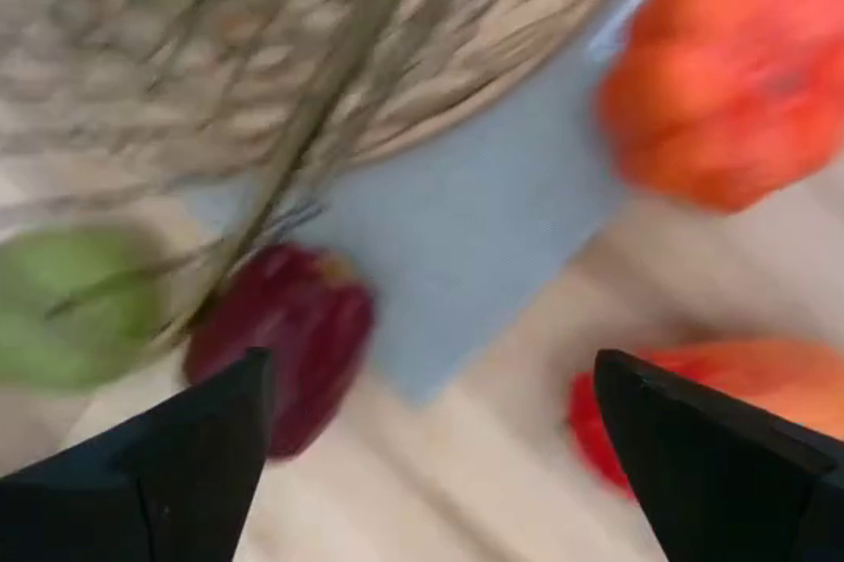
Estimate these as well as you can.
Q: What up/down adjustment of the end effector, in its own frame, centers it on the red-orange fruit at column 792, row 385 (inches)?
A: 1.4 in down
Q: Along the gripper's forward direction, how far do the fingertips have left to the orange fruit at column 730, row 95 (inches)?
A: 2.3 in
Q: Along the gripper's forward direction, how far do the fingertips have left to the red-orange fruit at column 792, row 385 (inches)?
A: 1.9 in
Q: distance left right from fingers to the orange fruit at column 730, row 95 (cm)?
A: 8.6 cm right
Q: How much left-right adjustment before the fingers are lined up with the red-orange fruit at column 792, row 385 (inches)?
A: 4.8 in right
